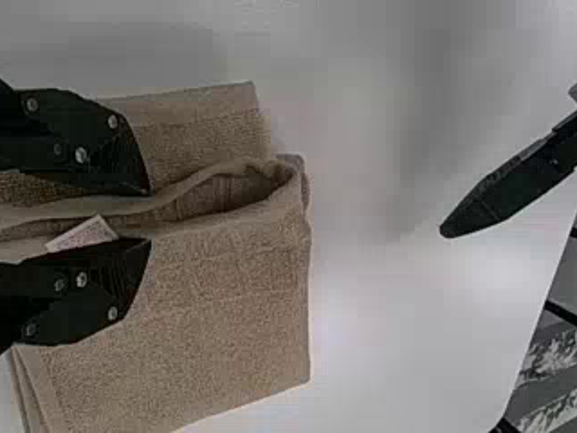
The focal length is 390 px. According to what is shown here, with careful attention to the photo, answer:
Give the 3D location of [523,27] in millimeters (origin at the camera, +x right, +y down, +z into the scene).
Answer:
(204, -164, 339)

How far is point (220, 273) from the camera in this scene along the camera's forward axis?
229mm

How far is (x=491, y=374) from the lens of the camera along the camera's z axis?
0.55 m

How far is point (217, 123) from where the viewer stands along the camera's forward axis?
0.731 ft

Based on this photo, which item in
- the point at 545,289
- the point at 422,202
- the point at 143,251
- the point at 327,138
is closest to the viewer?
the point at 143,251

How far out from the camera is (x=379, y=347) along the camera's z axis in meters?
0.40

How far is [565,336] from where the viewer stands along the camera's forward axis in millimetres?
2832

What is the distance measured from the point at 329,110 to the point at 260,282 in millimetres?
128

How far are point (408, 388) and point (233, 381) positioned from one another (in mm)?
279

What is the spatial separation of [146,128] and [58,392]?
152mm

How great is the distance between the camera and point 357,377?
400mm

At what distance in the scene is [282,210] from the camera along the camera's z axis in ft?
0.74

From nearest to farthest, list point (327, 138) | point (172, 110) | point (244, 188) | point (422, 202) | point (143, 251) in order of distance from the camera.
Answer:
point (143, 251) < point (172, 110) < point (244, 188) < point (327, 138) < point (422, 202)

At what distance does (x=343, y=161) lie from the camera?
29.6 centimetres

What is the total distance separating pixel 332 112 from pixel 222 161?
9.5 cm

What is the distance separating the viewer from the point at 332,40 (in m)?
0.26

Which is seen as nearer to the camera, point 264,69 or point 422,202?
point 264,69

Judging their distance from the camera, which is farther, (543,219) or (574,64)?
(543,219)

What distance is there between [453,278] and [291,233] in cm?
26.0

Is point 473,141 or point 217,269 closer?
point 217,269

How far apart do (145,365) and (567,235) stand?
529 millimetres

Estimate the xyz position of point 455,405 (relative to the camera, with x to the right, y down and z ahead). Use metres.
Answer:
(0.224, 0.253, 0.526)

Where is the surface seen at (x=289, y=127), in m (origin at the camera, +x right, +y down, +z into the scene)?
(0.000, -0.061, 0.266)
